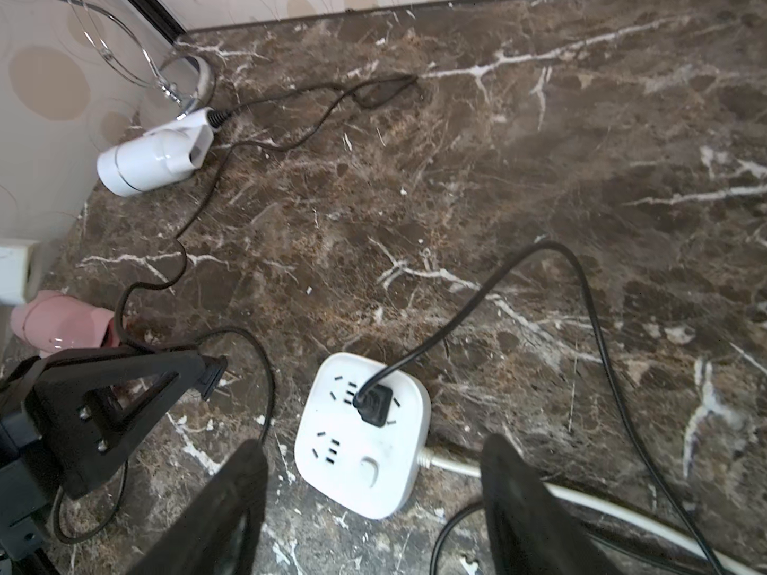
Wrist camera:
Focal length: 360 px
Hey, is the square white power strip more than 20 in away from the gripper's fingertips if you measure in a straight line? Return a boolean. false
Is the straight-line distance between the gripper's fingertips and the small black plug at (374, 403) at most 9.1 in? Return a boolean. true
